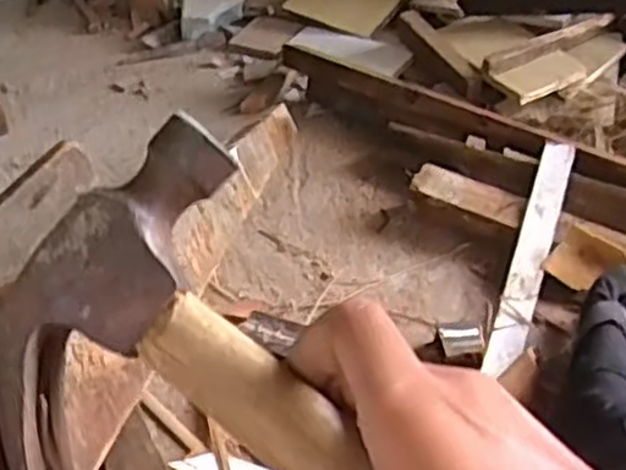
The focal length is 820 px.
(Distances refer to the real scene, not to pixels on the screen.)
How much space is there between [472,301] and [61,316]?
88.2 centimetres

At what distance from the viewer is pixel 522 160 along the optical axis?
3.961 feet

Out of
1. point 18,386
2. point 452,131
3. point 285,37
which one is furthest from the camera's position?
point 285,37

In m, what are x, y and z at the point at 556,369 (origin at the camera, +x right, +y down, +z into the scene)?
(0.307, 0.168, 1.053)

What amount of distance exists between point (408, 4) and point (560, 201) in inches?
25.44

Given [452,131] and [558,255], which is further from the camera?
[452,131]

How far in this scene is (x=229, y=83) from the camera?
154.9 centimetres

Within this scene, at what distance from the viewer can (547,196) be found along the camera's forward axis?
1145mm

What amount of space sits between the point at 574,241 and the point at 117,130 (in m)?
0.817

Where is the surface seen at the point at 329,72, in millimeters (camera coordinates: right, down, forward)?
(29, -282, 1413)

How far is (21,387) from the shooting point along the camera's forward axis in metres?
0.264

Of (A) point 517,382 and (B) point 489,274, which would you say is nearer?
(A) point 517,382

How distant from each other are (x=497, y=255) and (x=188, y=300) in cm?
91.6

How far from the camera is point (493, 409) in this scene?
0.233m

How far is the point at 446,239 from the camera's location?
47.08 inches

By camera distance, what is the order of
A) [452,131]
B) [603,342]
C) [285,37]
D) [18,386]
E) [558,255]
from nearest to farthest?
1. [18,386]
2. [603,342]
3. [558,255]
4. [452,131]
5. [285,37]

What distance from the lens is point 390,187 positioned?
1.279 meters

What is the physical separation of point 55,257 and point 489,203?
965 millimetres

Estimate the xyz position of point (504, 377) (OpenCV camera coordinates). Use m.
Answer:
(0.228, 0.169, 0.993)

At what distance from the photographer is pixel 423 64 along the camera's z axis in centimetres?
146.3

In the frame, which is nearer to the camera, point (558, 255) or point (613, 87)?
point (558, 255)

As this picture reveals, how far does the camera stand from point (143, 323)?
27.2 centimetres

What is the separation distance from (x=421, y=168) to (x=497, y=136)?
0.138m
